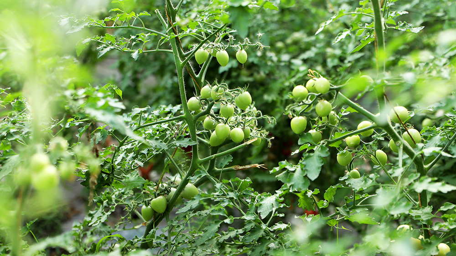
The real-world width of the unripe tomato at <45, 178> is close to 2.9 centimetres.
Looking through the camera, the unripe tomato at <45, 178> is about 49.5 centimetres away.
